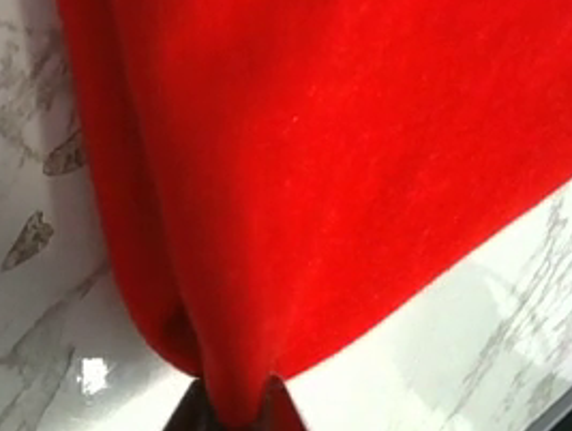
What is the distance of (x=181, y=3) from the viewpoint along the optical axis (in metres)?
0.099

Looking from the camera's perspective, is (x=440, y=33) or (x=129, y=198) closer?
(x=129, y=198)

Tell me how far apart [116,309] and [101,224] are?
20mm

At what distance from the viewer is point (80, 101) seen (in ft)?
0.334

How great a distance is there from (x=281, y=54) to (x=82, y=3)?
3.0 centimetres

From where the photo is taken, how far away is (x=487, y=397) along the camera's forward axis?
358 mm

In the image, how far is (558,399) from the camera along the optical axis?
1.667 ft

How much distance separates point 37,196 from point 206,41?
0.029 m

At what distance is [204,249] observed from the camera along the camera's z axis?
12.0 cm

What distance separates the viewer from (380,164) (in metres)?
0.149

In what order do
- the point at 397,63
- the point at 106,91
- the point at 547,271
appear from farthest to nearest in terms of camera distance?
1. the point at 547,271
2. the point at 397,63
3. the point at 106,91

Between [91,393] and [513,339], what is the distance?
23.2 centimetres

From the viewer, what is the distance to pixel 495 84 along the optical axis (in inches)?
6.54

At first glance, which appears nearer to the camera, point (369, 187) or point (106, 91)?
point (106, 91)

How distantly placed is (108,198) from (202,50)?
0.024m

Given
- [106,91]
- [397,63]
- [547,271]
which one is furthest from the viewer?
[547,271]

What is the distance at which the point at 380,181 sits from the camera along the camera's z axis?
0.500 feet

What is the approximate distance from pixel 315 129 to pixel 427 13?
28 millimetres

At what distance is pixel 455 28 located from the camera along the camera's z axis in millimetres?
146

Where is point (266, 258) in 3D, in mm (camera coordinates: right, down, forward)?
(-3, 7, 131)

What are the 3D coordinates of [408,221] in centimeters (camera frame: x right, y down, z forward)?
(2.4, 0.2, 16.9)

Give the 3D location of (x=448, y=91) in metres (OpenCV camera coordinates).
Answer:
(0.029, -0.022, 0.154)
